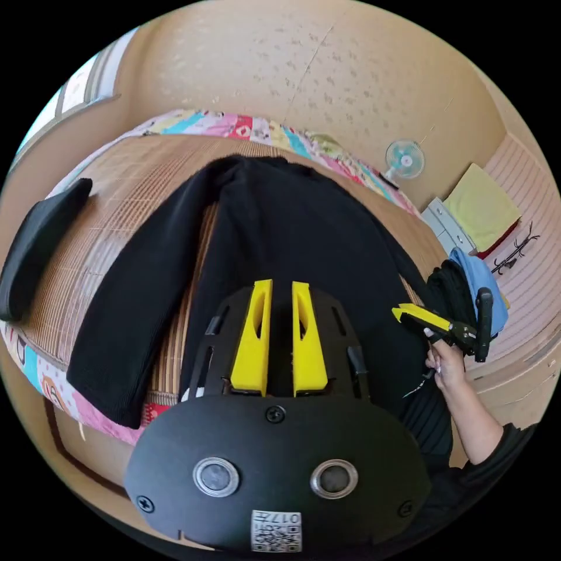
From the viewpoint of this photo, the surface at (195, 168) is 34 centimeters away.
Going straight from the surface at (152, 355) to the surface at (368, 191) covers 102 centimeters.
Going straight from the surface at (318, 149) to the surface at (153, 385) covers 133 centimeters.
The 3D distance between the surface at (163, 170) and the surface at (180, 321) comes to 42 centimeters.
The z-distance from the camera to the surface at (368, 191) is 72 centimeters.
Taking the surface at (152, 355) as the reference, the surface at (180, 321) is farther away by 4 centimeters.
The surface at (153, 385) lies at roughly 13 centimeters from the camera.
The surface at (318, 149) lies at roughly 87 centimeters from the camera.
